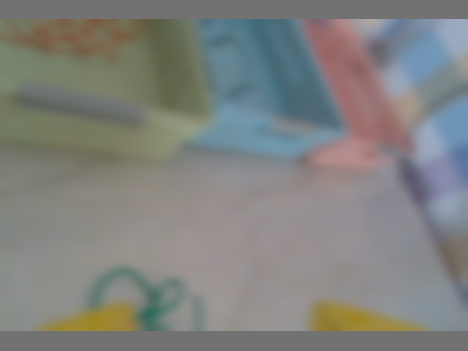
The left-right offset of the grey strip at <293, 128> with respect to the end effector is 79 mm right.
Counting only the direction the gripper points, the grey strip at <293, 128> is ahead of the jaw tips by 271 mm.
